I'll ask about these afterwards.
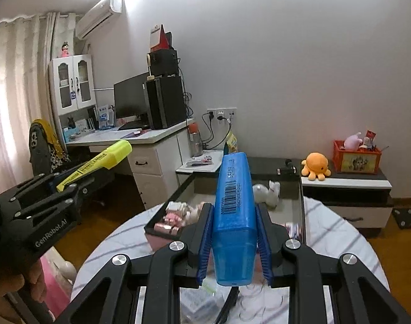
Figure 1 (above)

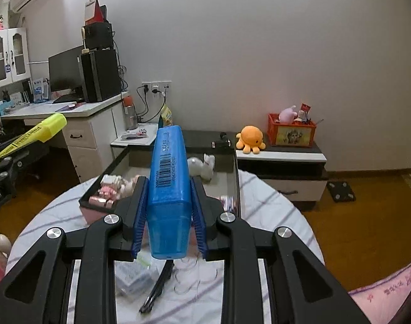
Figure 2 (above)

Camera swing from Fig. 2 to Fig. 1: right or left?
left

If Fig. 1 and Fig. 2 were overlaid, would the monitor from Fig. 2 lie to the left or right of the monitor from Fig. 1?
left

